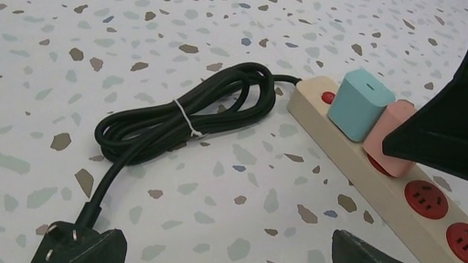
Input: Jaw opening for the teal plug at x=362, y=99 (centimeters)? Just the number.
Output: 3.9
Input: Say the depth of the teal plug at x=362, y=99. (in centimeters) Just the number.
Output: 27.8
